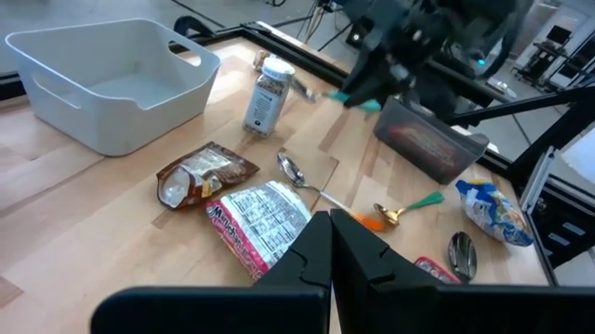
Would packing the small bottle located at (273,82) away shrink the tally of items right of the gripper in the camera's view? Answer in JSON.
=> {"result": "no"}
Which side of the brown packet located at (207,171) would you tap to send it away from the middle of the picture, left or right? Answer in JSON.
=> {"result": "right"}
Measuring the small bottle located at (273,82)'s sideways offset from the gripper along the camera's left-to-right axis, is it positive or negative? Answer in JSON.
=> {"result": "negative"}
